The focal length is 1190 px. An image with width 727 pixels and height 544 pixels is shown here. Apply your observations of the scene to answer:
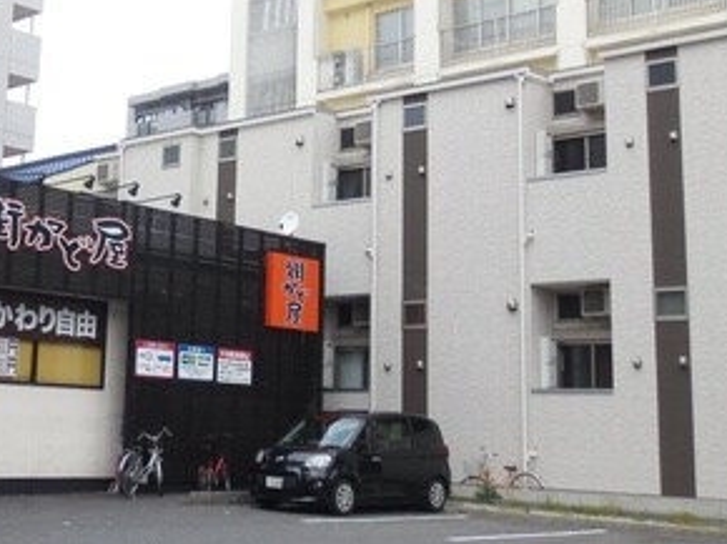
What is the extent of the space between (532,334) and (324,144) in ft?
21.8

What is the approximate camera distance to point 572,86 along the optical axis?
78.2ft

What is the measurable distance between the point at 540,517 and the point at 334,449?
3.69m

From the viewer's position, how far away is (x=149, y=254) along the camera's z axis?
21.6 metres

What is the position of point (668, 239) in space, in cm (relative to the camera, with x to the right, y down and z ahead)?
(525, -62, 2165)

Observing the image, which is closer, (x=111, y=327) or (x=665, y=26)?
(x=111, y=327)

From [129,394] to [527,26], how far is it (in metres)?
13.6

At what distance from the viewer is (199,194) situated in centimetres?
2829

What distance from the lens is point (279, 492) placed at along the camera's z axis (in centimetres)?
1952

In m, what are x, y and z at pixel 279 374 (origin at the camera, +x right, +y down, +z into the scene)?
(-1.71, 2.04, 24.23)

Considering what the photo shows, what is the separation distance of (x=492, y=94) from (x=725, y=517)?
28.7 feet

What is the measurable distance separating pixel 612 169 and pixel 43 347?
10702 mm

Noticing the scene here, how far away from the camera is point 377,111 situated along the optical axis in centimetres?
2563

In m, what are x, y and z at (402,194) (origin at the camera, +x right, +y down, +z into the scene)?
(0.78, -1.62, 24.89)

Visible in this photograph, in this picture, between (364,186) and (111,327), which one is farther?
(364,186)

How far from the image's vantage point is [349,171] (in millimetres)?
26711

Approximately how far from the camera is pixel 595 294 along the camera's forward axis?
23.1 meters

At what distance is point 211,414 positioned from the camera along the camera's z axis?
22587 mm

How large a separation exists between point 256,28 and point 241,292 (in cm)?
1238

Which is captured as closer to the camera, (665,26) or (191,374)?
(191,374)

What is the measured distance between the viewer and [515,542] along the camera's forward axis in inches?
641
